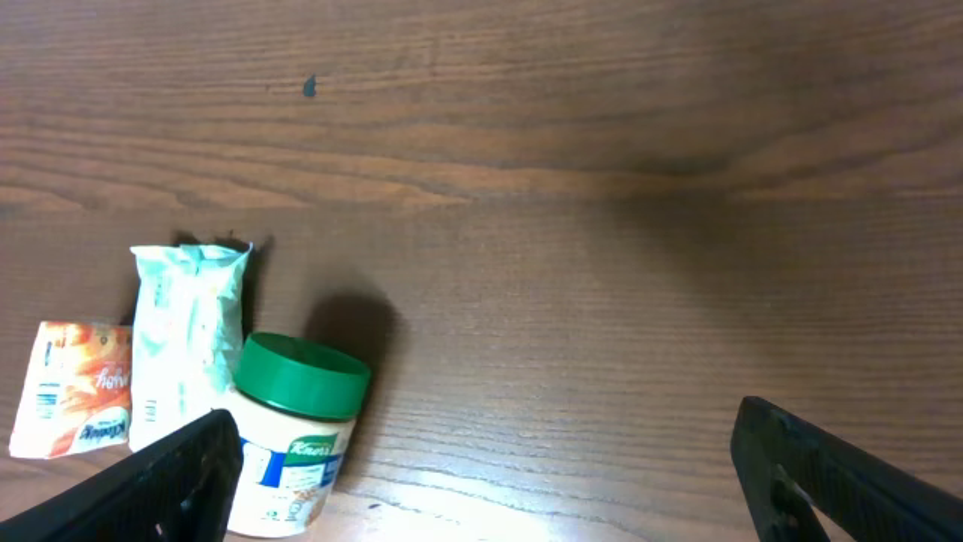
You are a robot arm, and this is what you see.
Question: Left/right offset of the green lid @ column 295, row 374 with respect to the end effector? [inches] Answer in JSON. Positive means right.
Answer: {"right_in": -3}

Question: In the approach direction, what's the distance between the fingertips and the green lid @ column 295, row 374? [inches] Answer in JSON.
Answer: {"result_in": 4}

